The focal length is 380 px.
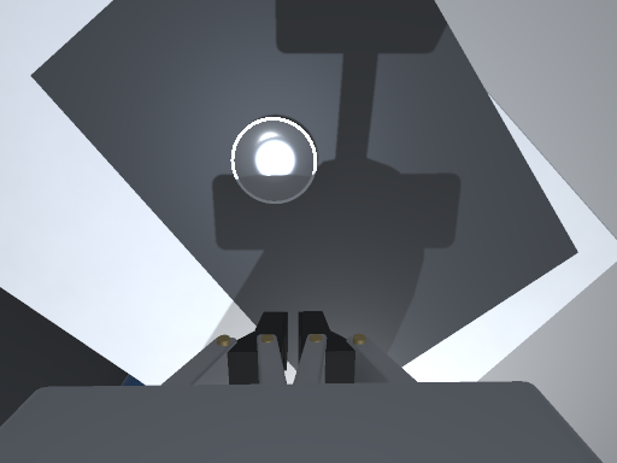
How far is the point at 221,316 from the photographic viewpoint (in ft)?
1.581

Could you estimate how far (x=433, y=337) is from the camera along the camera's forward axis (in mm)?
502

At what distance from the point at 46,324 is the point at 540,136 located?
1282mm

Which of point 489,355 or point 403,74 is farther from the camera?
point 489,355

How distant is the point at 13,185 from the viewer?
0.427m

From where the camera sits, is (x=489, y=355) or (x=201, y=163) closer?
(x=201, y=163)

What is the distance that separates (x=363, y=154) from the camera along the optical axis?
1.424ft

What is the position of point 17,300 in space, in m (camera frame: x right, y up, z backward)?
(-0.512, -0.122, -0.677)

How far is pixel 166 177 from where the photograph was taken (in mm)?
432

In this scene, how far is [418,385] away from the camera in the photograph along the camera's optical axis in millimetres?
94

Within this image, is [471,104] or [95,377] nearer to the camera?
[471,104]

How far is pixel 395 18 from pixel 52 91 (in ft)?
1.199

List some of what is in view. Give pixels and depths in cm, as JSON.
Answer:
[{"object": "bowl", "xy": [274, 160], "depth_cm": 42.8}]

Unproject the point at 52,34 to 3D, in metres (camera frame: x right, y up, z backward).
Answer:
(-0.258, 0.199, -0.388)

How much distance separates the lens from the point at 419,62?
1.344 feet

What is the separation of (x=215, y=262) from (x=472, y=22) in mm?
972

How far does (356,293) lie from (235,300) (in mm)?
150

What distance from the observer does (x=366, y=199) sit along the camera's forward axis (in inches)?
17.65
